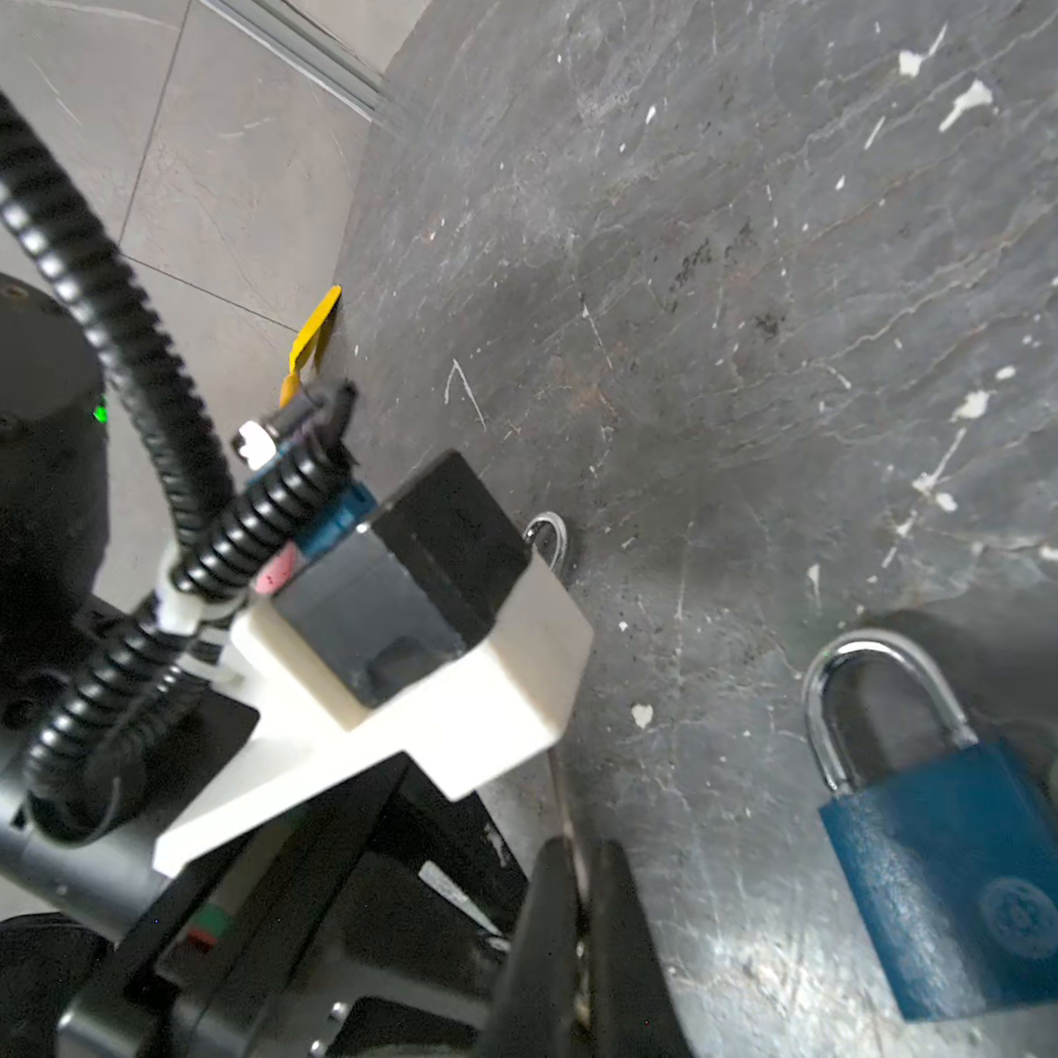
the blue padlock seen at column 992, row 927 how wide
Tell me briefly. It's about 3.7 cm across.
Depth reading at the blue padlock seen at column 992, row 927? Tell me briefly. Roughly 9.5 cm.
